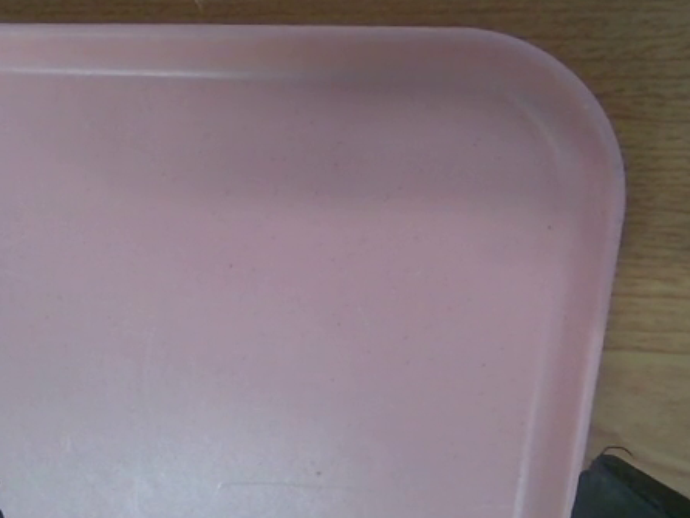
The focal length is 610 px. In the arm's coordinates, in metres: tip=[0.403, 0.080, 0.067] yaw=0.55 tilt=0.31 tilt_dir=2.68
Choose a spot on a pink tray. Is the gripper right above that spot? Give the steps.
Pink tray: at (252, 291)
Where the gripper would land: (327, 365)
Offset right in the picture ≈ -0.018 m
Offset up in the picture ≈ 0.018 m
Picture right, in the arm's axes = (cos(yaw), sin(yaw)) = (cos(0.55), sin(0.55)) = (0.853, 0.523)
Picture up, in the arm's axes = (-sin(yaw), cos(yaw)) = (-0.523, 0.853)
Move = offset right * picture right + offset up * picture up = -0.018 * (0.853, 0.523) + 0.018 * (-0.523, 0.853) = (-0.025, 0.006) m
Target = tip + move = (0.403, 0.080) + (-0.025, 0.006) = (0.378, 0.086) m
Distance to move = sqrt((-0.025)^2 + 0.006^2) = 0.026 m
Lined up (within 0.02 m)? 0.026 >= 0.02, so no
